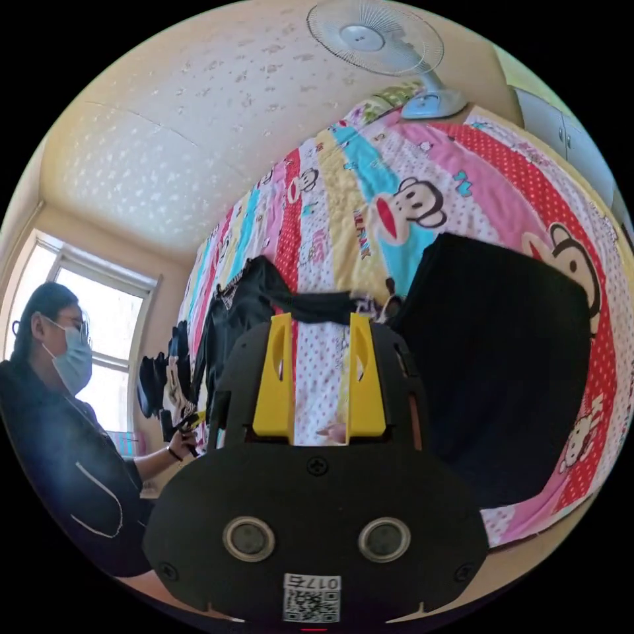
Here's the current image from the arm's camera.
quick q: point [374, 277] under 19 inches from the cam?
yes

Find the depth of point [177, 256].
around 57.0 inches

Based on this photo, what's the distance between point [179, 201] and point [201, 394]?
around 52.3 inches

